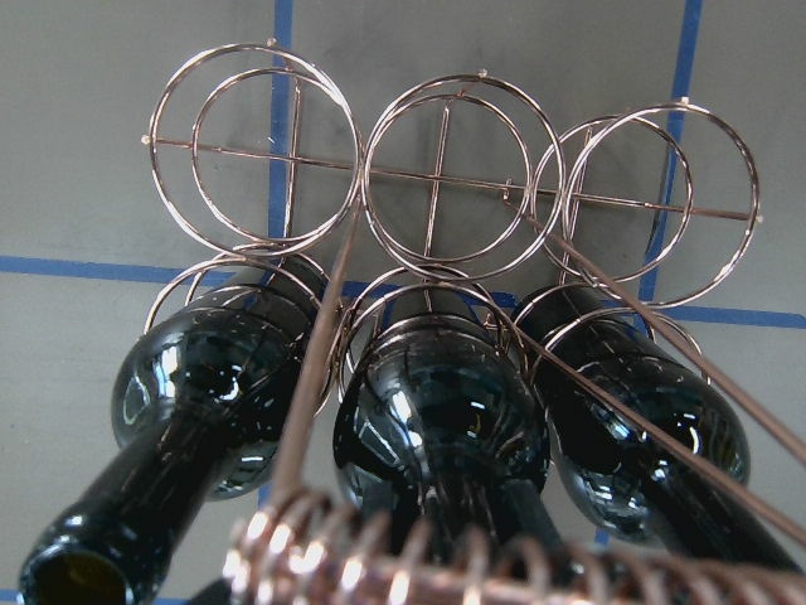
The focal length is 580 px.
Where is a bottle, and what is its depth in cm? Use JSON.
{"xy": [205, 381], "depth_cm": 19.7}
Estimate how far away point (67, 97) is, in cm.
33.8
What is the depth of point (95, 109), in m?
0.340
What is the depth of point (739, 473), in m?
0.195
